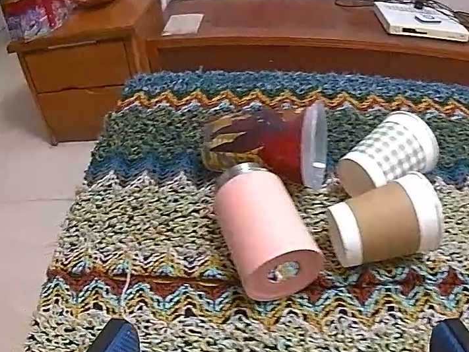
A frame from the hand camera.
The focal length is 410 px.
### With the gripper at the image centre, which of its sides is more likely to bump the brown-sleeved paper cup seen at column 388, row 220, right or left?
right

### The brown-sleeved paper cup seen at column 388, row 220 sits toward which compass direction, east or west, if this photo was taken with the camera level and looking south?
west

### Looking at a see-through print of this image from the printed side, is the pink tumbler to the left or right of the grey checked cup seen at column 388, row 152?
left

### Which side of the image centre is crowded by the grey checked cup seen at column 388, row 152, left or right?
right

